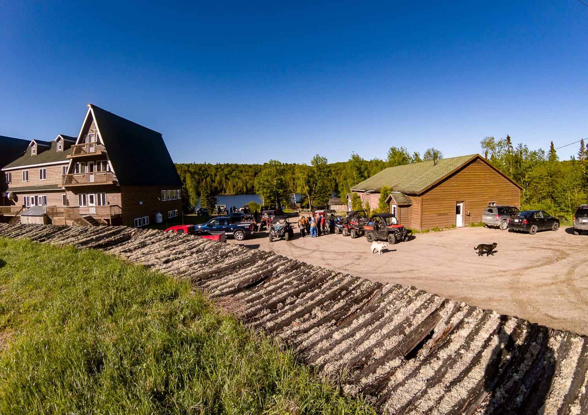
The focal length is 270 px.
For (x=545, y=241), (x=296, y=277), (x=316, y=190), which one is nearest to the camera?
(x=296, y=277)

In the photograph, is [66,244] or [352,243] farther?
[352,243]

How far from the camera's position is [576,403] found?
7.00 ft

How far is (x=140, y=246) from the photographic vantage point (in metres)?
9.01

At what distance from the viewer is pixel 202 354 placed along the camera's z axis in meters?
3.25

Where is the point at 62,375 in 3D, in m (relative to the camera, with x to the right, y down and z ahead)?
(-2.69, 1.95, 3.08)

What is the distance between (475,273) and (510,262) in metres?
3.29

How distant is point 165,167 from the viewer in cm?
3453

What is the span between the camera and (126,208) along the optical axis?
2614cm

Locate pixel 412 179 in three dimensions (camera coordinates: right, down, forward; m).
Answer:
(12.97, -3.06, 28.95)

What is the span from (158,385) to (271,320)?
157 centimetres

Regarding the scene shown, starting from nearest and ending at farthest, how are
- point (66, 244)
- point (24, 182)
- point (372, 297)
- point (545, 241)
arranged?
point (372, 297), point (66, 244), point (545, 241), point (24, 182)

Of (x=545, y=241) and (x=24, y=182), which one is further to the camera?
(x=24, y=182)

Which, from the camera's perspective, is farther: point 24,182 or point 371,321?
point 24,182

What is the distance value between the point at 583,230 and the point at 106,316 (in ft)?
92.6

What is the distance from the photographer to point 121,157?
90.3 ft

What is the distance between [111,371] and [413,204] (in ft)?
86.3

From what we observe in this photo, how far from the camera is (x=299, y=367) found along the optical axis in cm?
284

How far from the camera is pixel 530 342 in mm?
2781

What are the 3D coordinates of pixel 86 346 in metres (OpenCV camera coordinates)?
(-2.75, 1.85, 3.52)

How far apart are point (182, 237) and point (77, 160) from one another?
91.0 feet

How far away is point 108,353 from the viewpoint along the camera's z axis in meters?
3.32

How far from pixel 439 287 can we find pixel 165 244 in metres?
10.5
